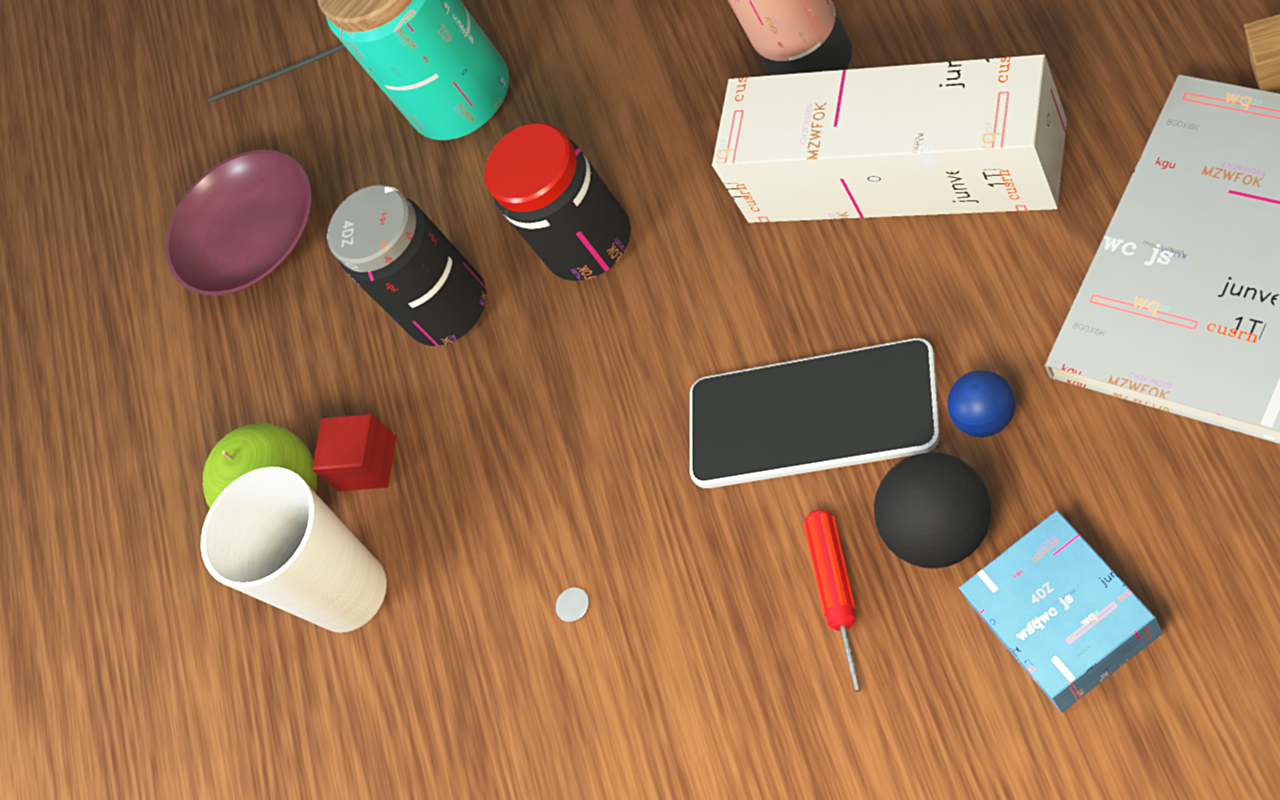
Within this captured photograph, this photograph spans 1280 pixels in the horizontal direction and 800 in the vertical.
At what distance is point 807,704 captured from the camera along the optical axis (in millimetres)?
1106

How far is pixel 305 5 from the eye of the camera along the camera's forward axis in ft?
5.040

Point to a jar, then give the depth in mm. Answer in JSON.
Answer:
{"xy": [557, 201], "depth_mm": 1227}

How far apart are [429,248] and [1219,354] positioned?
502 millimetres

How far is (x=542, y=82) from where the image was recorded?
1401 mm

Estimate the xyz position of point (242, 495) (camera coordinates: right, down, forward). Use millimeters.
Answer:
(-250, 60, 1200)

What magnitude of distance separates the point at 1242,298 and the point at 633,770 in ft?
1.470

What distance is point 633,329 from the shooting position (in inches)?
50.04

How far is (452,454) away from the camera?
1282 mm

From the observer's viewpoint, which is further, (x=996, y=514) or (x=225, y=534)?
(x=225, y=534)

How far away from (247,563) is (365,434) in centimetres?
11.9

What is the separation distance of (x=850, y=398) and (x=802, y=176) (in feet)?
0.481

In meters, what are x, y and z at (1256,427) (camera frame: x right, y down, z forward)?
(0.345, 0.015, 1.068)

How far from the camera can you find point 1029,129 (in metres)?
1.136

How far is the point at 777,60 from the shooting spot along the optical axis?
1.274 m

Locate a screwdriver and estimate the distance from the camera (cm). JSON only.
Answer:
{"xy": [832, 579], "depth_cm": 111.5}

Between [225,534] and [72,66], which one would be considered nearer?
[225,534]

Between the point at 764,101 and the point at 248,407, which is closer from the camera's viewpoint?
the point at 764,101

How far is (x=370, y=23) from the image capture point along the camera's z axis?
1291 mm
